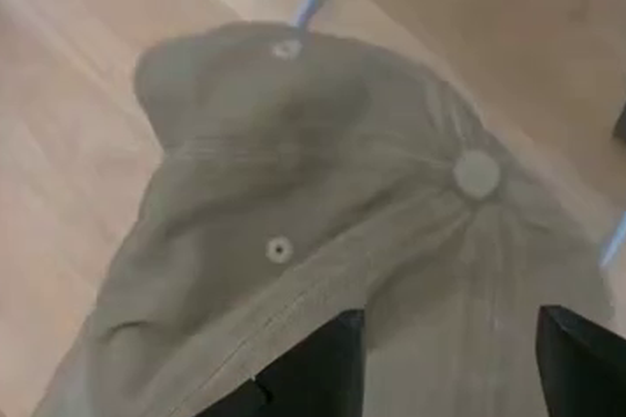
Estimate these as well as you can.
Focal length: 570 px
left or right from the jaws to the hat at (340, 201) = left
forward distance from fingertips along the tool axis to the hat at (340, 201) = 0.068 metres
